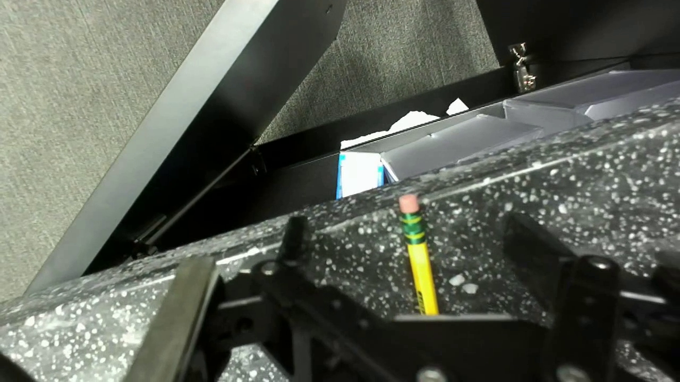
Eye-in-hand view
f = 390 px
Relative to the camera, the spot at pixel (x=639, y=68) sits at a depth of 49 centimetres.
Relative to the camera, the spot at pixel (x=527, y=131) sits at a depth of 37 centimetres.
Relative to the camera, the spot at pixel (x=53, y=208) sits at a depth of 105 centimetres.
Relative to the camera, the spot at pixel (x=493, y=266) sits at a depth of 16 centimetres.
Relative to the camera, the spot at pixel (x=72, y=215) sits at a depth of 106 centimetres.
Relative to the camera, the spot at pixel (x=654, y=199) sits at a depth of 15 centimetres.
